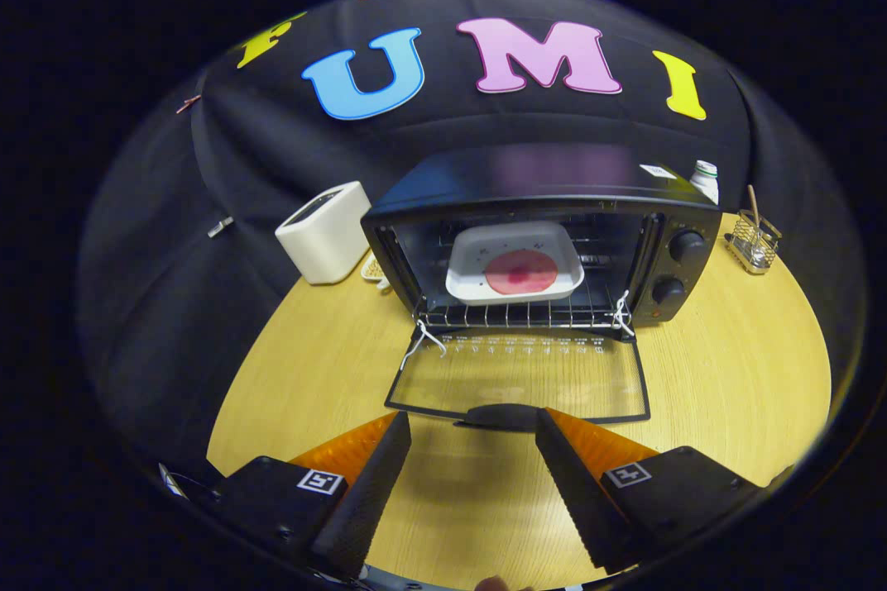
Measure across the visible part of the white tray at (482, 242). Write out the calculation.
True size ≈ 14.8 cm
Opposite edges: (448, 267), (578, 257)
Size in the image = sqrt((578 - 448)^2 + (267 - 257)^2) = 130 px
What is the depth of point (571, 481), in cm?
8.0
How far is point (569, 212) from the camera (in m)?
0.187
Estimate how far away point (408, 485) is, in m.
0.216
